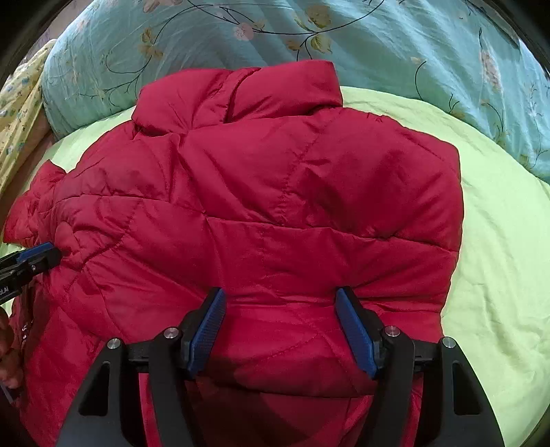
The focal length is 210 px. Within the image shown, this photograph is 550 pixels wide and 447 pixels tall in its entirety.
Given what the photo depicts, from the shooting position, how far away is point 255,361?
0.09 meters

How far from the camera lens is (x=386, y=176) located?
3.85 inches

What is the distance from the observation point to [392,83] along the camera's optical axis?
0.651ft

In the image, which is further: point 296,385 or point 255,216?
point 255,216

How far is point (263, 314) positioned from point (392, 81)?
310mm

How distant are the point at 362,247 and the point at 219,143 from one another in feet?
0.35

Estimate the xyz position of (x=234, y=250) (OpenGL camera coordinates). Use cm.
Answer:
(-2.5, -0.8, -11.6)

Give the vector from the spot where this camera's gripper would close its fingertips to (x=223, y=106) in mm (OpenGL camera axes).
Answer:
(-54, 162, -43)

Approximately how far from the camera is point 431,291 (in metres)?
0.10

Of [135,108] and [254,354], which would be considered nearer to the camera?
[254,354]

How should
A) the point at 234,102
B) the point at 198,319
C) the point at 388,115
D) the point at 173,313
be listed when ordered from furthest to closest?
1. the point at 388,115
2. the point at 234,102
3. the point at 173,313
4. the point at 198,319

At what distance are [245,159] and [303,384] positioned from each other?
125 millimetres

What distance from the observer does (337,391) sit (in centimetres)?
8.2

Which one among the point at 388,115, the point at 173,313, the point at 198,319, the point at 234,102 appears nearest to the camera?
the point at 198,319

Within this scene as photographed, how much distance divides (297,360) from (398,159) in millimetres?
116

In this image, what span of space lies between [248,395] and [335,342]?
0.174 feet

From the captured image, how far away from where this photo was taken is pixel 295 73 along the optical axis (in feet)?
0.53

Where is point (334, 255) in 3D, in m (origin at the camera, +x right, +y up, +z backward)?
(0.029, -0.010, -0.108)

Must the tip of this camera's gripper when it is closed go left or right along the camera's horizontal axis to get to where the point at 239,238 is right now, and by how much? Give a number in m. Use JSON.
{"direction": "left", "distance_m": 0.022}

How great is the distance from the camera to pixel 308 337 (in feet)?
0.33

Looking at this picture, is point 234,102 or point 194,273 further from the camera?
point 234,102

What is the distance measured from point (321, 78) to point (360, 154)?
132 mm

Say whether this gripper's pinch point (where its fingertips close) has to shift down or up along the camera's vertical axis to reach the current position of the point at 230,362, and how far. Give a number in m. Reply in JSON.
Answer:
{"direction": "down", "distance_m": 0.028}

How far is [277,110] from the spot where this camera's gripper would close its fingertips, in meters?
0.15

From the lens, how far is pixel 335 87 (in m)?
0.18

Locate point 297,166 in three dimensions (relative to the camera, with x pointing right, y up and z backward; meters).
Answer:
(0.010, 0.037, -0.109)

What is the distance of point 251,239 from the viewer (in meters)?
0.11
